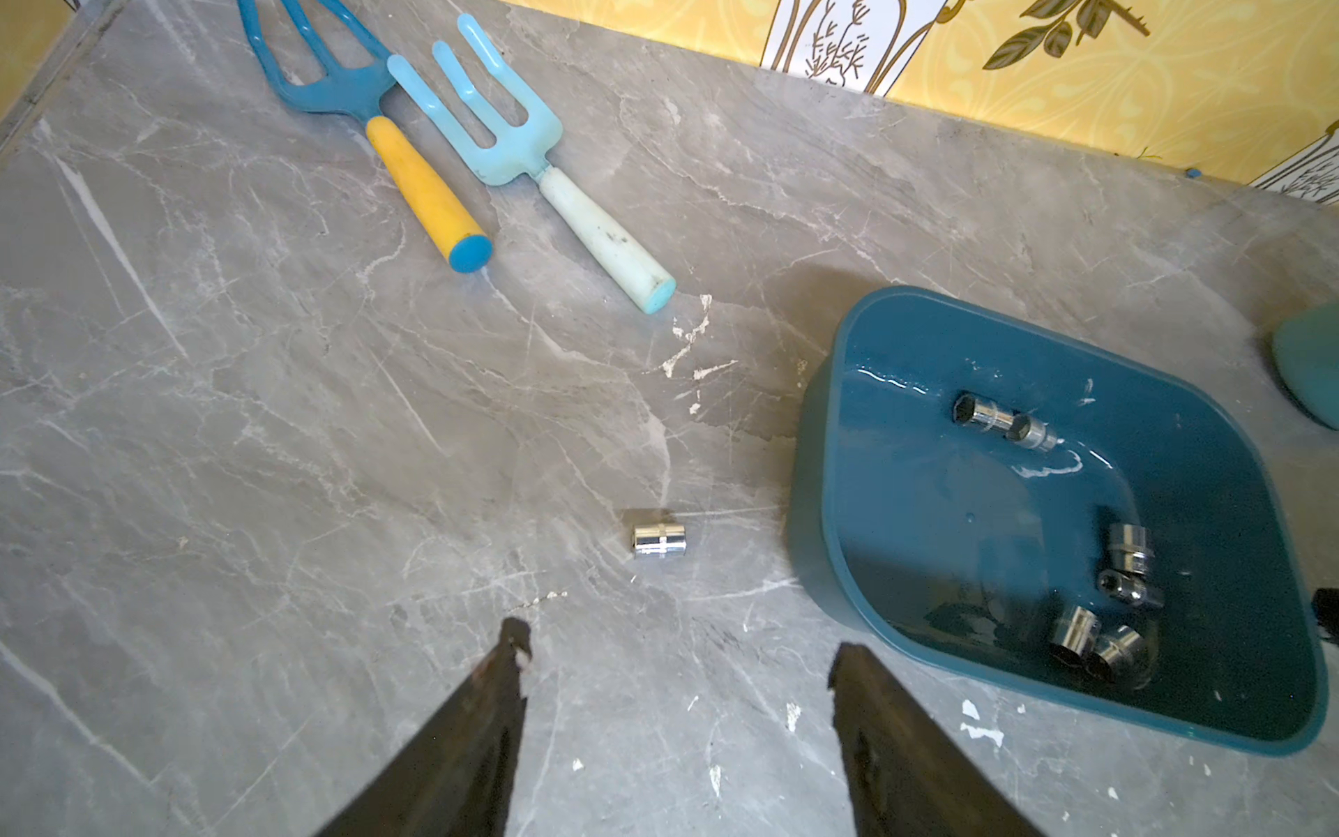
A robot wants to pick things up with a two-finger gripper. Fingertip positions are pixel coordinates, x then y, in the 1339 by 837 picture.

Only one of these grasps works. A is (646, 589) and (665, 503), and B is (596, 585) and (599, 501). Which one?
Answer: A

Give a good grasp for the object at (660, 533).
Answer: [[656, 504], [658, 586]]

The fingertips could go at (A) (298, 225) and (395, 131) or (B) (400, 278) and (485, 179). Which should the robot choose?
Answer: B

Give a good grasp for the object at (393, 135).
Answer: [[389, 214], [461, 184]]

